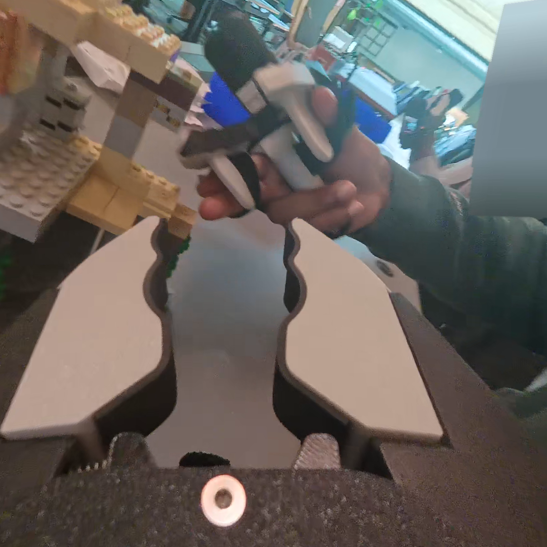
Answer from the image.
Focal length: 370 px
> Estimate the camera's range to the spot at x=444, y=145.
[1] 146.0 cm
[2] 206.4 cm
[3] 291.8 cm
3
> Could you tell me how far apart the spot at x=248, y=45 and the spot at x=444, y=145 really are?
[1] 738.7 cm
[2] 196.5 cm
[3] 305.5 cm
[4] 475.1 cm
3
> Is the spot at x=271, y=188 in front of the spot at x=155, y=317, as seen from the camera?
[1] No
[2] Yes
1
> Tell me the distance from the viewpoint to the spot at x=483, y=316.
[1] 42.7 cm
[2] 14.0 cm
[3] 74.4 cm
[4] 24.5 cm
1
